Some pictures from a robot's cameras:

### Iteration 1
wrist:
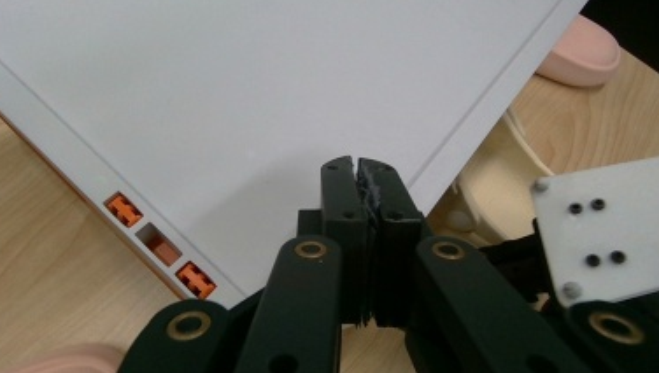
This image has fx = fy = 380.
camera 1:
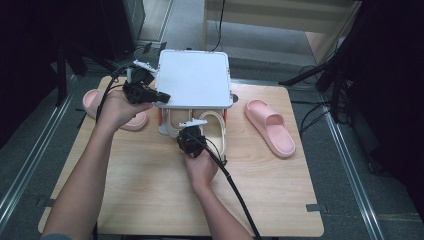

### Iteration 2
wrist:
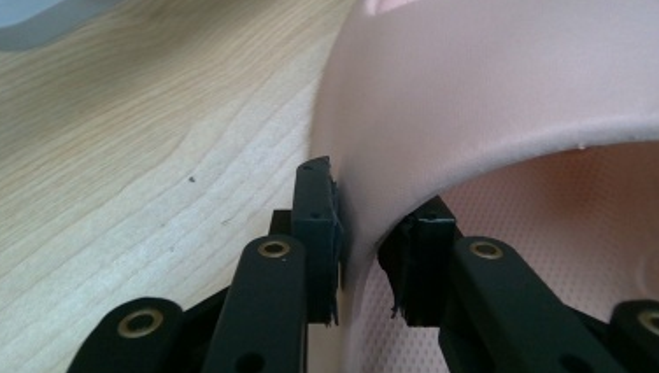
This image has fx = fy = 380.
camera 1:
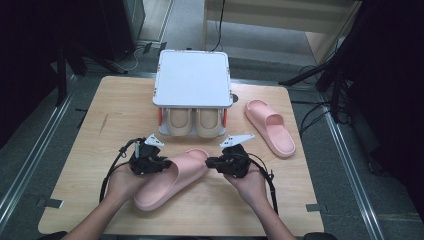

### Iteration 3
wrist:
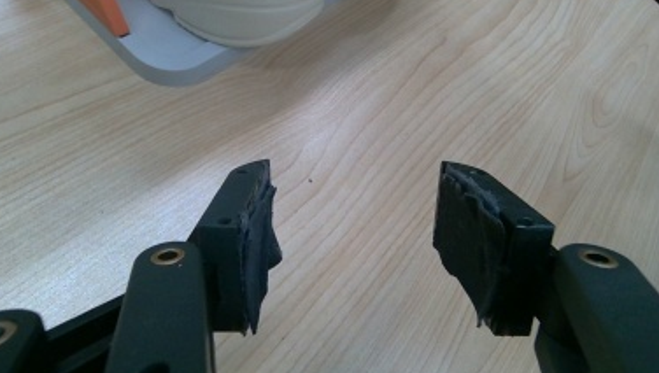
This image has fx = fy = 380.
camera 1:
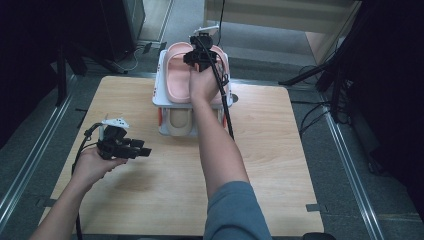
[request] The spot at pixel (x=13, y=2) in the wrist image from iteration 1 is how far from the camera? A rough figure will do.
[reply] about 12 cm
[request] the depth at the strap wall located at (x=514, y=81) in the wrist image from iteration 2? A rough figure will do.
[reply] about 8 cm
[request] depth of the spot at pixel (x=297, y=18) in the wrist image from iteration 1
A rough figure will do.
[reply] about 14 cm
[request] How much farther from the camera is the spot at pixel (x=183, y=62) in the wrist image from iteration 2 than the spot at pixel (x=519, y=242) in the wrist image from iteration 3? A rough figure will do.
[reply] 7 cm
